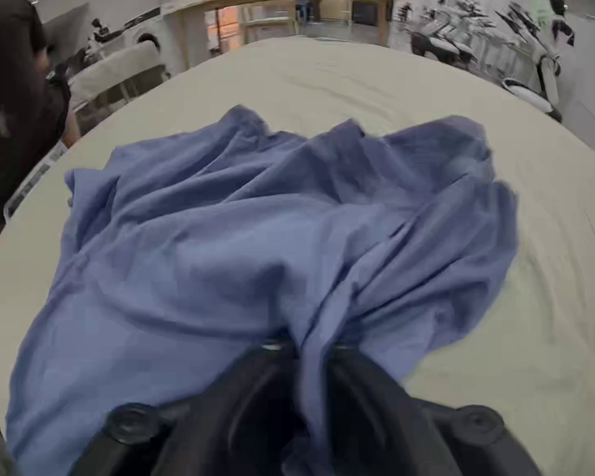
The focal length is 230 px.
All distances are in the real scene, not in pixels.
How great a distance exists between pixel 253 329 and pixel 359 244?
67 mm

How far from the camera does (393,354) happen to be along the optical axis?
0.336ft

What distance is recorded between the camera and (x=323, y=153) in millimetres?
141

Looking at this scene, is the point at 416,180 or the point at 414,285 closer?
the point at 414,285

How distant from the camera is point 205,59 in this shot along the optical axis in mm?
1793

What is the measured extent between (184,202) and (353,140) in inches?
4.85

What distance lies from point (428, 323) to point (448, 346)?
0.073ft

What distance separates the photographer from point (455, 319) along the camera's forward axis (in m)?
0.108

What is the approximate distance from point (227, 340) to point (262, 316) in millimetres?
23

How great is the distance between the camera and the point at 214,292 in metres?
0.109

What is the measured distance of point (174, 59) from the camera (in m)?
1.459

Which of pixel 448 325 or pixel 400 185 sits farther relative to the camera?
pixel 400 185

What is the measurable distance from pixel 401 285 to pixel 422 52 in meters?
3.640

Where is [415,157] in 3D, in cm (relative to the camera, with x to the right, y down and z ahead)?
(8.1, -5.6, 14.0)

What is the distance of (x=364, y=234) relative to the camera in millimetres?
116

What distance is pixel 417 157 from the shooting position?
0.139m

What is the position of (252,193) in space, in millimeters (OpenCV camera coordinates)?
(-28, -27, 139)

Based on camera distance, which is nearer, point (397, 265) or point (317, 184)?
point (397, 265)

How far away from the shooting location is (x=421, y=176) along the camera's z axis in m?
0.138

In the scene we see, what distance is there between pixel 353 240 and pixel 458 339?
87 mm

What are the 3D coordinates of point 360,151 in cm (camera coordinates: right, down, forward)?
(4.2, -5.8, 14.3)
